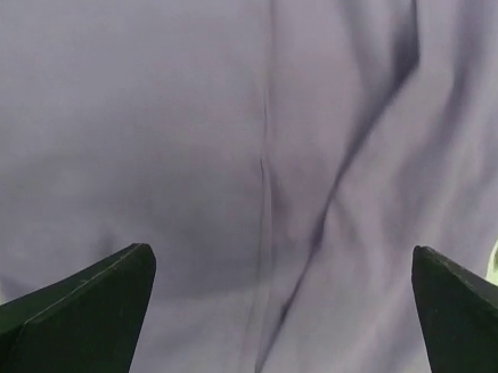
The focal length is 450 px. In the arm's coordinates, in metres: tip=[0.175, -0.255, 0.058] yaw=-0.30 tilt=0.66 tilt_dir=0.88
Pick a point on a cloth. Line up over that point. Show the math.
Cloth: at (277, 94)
Going straight down, the gripper lands at: (254, 213)
Gap right in the image ≈ 0.010 m
Gap up in the image ≈ 0.050 m
Image right, in the arm's axes = (cos(yaw), sin(yaw)) = (cos(-0.30), sin(-0.30)) = (0.955, -0.296)
Image up, in the arm's axes = (-sin(yaw), cos(yaw)) = (0.296, 0.955)
Move = gap right × image right + gap up × image up = 0.010 × (0.955, -0.296) + 0.050 × (0.296, 0.955) = (0.024, 0.045) m
Target = tip + move = (0.175, -0.255) + (0.024, 0.045) = (0.199, -0.210) m
Distance to move = √(0.024² + 0.045²) = 0.051 m
Lined up to begin with (within 0.02 m)? 0.051 ≥ 0.02, so no
